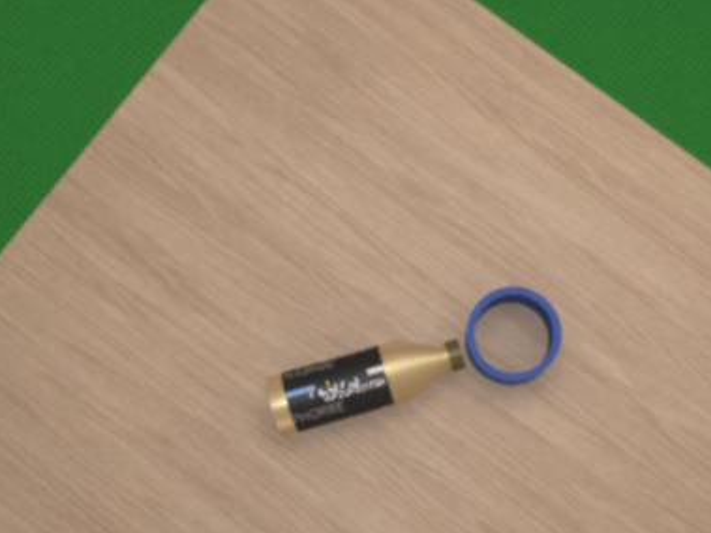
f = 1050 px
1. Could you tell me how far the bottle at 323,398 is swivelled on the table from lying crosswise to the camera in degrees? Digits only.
15
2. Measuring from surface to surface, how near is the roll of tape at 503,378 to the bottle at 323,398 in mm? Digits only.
7
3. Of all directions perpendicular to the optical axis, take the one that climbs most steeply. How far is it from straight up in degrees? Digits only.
78
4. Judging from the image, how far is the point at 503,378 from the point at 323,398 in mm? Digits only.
172
